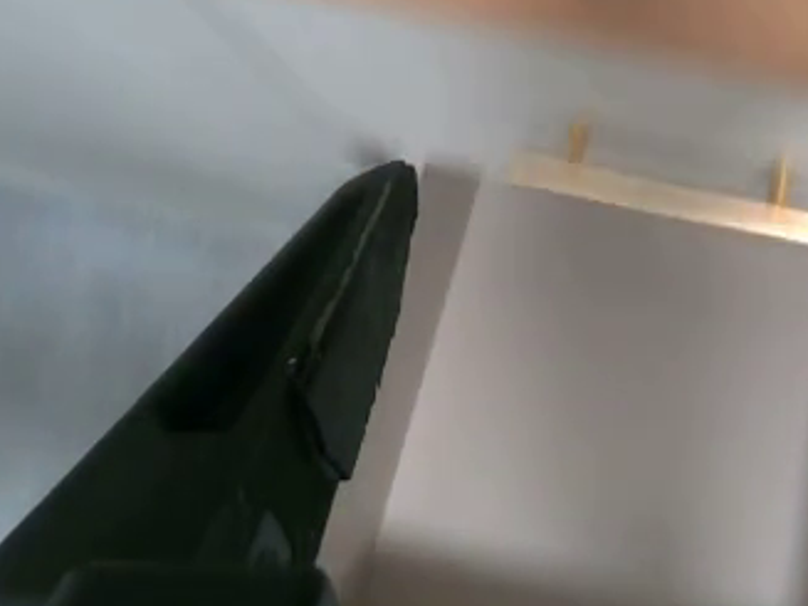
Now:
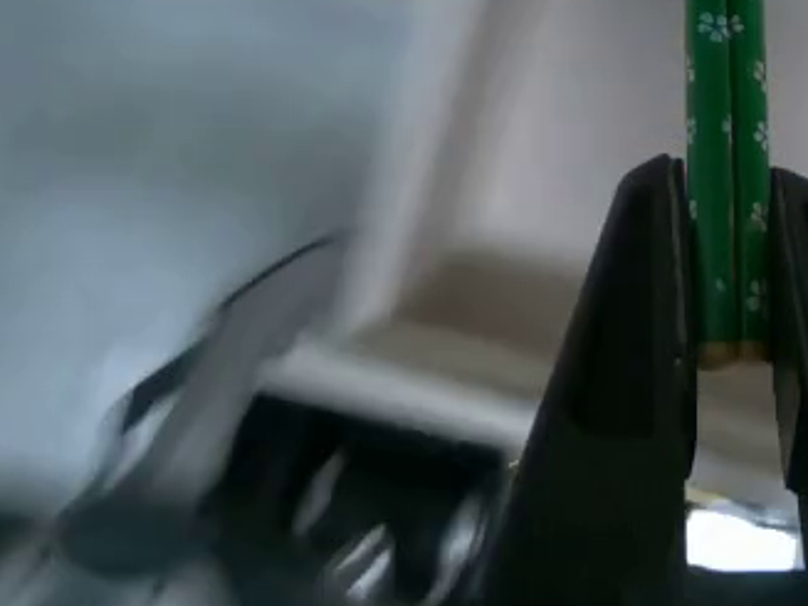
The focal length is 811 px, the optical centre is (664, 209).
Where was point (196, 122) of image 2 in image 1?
[90, 362]
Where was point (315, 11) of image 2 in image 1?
[230, 243]
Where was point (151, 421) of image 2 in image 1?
out of view
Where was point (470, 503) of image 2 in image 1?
out of view
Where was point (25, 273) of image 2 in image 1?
out of view
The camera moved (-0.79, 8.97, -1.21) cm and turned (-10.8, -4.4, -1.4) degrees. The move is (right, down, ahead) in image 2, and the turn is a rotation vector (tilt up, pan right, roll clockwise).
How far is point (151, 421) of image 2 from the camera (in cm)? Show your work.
In image 1: out of view, so can't triangulate
Estimated depth ≈ 76.9 cm
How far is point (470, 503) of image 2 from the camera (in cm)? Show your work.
In image 1: out of view, so can't triangulate
Estimated depth ≈ 75.1 cm
